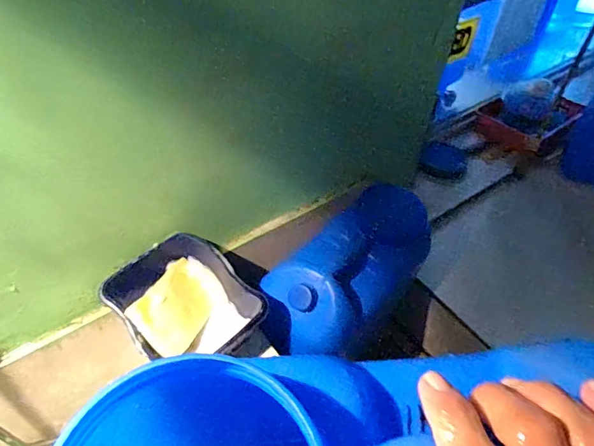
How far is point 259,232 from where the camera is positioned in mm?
815

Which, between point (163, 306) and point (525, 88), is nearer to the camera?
point (163, 306)

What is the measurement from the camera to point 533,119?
4.076 ft

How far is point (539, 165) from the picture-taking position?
3.996 feet

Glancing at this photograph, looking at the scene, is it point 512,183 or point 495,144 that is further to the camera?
point 495,144

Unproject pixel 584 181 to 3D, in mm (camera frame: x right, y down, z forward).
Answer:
(731, -106, 1156)

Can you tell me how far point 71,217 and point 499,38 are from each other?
1.110 m

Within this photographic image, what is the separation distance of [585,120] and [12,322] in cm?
129.0

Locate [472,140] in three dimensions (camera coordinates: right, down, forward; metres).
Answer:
(0.522, -0.246, 1.351)

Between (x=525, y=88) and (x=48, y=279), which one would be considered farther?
(x=525, y=88)

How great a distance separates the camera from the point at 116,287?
664 mm

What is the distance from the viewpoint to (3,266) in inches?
22.92

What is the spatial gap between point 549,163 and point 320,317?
2.941 ft

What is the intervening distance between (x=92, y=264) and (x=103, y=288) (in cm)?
4.5

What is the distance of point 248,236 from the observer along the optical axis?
810mm

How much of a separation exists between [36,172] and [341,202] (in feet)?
1.760

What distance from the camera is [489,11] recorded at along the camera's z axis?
107.6 cm

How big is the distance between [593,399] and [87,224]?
616mm

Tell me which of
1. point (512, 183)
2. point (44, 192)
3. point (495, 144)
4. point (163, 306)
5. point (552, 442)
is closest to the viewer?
point (552, 442)

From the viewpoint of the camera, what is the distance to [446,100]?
1.301 meters

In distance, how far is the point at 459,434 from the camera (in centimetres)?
16.9

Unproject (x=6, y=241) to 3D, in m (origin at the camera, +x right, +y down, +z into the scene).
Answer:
(-0.363, 0.023, 0.567)

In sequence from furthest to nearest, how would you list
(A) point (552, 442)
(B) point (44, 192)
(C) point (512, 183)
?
(C) point (512, 183) → (B) point (44, 192) → (A) point (552, 442)
